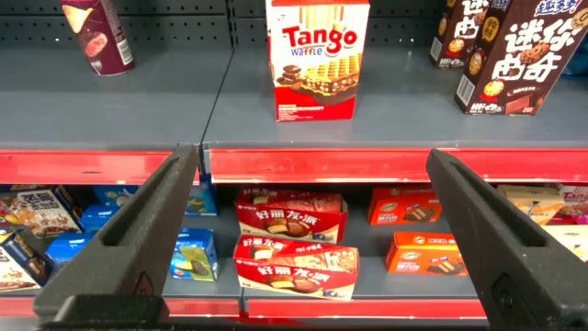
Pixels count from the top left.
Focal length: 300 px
Question: Camera-wise, the point at [107, 290] or the point at [392, 256], which is closer? Reply in plain English.
Answer: Pretty sure it's the point at [107, 290].

Question: Give the depth of the point at [109, 262] relative to the camera. Reply in plain English.
Answer: About 68 millimeters from the camera.

Question: How do the point at [517, 29] and the point at [121, 58] compare, which is closer to the camera? Reply in plain English.
Answer: Closer: the point at [517, 29]

